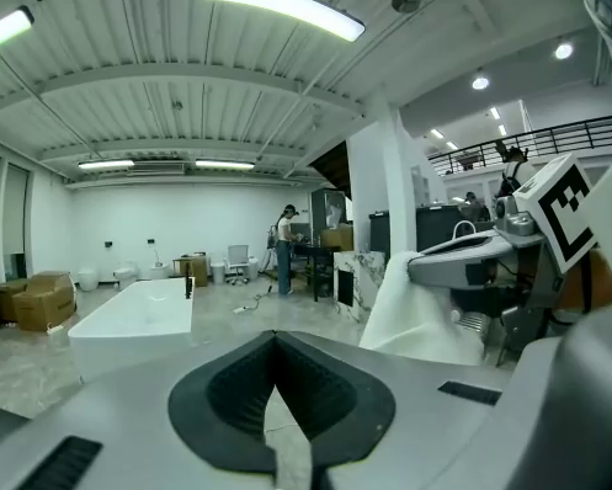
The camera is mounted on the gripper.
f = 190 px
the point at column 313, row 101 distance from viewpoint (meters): 2.0
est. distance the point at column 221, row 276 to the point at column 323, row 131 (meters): 3.7
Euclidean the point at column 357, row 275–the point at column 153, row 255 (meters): 4.5
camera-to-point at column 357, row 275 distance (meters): 2.2
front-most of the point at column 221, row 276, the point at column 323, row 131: point at column 323, row 131
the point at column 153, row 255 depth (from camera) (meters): 3.6
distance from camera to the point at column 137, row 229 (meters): 3.4
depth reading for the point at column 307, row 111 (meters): 2.5
